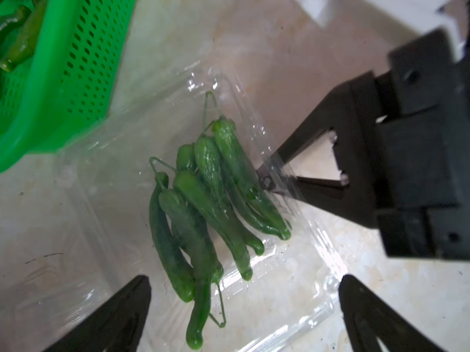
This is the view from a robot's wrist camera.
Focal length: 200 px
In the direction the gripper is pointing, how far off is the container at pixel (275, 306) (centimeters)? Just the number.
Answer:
6.0
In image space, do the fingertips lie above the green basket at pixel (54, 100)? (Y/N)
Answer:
N
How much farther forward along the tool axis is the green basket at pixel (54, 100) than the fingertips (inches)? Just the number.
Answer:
3.8
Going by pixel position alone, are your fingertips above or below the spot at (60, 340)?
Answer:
above
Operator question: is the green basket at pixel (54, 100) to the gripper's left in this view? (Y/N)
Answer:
Y
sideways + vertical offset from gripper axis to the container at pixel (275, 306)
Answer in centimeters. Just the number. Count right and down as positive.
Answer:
3.5, 11.5
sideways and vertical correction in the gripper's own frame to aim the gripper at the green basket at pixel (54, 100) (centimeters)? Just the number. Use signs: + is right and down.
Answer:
-14.2, -6.7
